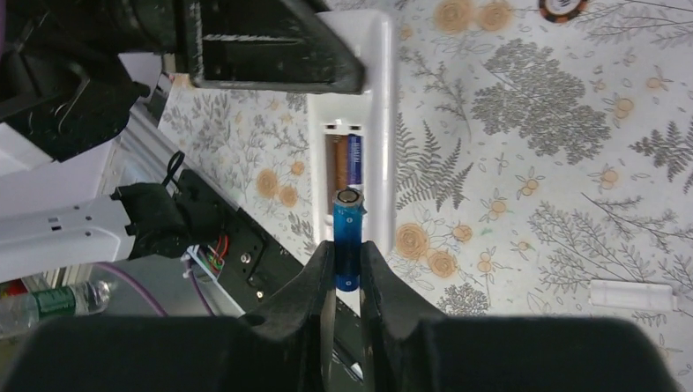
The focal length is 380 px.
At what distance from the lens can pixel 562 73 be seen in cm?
33.6

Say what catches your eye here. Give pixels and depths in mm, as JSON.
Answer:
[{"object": "blue battery", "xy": [346, 226], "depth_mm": 133}, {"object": "small white strip", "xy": [629, 294], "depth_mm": 314}, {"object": "white remote control", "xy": [381, 90], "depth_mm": 184}]

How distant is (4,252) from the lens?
1.134ft

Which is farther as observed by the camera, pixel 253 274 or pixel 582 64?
pixel 253 274

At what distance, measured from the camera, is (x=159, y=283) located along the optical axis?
644 mm

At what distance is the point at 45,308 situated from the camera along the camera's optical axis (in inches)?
25.38

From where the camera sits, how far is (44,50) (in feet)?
0.737

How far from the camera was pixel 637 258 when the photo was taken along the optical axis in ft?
1.022

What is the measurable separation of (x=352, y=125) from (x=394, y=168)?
3.1 cm

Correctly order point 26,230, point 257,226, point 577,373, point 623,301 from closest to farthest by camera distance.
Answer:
point 577,373 < point 623,301 < point 26,230 < point 257,226

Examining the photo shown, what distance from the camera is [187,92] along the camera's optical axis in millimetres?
599

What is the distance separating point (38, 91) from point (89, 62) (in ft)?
0.114

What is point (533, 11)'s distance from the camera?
34.6cm

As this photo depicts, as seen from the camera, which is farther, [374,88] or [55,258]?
[55,258]

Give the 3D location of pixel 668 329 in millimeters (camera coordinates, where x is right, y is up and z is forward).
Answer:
(261, -109, 302)

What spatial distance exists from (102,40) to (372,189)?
0.192 meters

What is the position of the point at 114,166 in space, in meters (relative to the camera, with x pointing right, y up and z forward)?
(-0.431, 0.055, 0.706)

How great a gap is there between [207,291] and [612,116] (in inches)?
21.93
